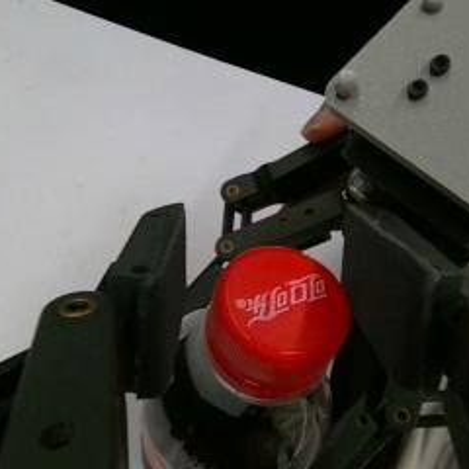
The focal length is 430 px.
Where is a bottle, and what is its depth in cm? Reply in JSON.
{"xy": [241, 415], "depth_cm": 11.2}
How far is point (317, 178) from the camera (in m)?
0.164
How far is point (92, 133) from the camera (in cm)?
37.1
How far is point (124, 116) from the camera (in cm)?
39.2
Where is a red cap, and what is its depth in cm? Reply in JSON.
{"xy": [278, 319], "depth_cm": 8.6}
